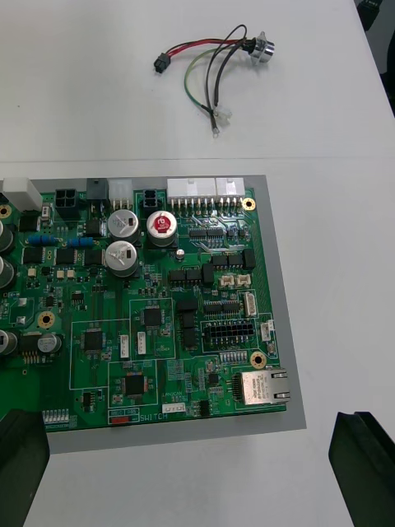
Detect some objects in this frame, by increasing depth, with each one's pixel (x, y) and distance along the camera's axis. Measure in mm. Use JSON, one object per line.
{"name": "green circuit board", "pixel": [191, 333], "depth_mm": 185}
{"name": "wire harness with connector", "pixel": [260, 49], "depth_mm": 448}

